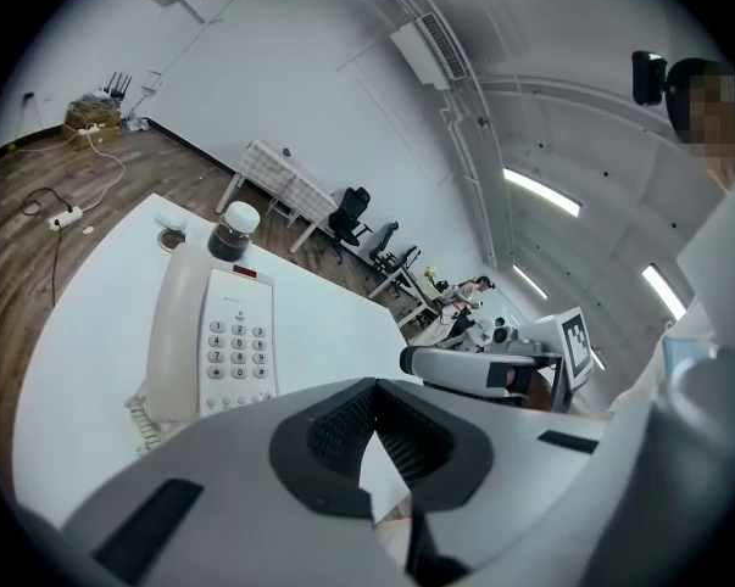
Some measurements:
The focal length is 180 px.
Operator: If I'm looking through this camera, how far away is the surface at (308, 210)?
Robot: 1.71 metres
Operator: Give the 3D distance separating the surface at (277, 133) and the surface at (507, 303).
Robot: 6.65 metres
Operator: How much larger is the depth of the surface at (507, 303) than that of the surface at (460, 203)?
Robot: 1.11 metres
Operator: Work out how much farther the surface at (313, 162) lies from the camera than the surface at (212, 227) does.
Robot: 1.98 metres
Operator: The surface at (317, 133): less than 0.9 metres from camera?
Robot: no
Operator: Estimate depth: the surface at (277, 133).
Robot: 1.84 metres
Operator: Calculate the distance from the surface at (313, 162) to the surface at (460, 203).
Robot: 3.17 metres
